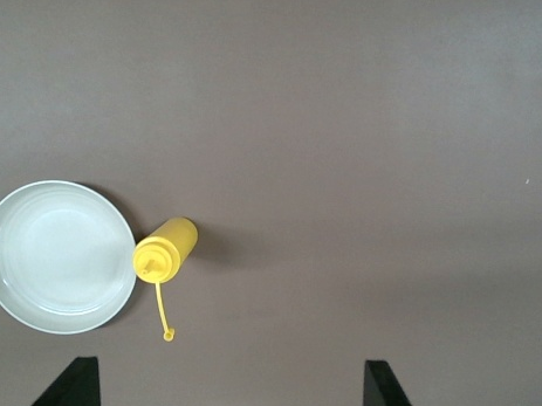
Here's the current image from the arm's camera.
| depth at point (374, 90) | 0.56 m |
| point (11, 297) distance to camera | 0.57 m |
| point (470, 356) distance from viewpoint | 0.61 m |
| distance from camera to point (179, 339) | 0.60 m |
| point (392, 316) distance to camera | 0.60 m |
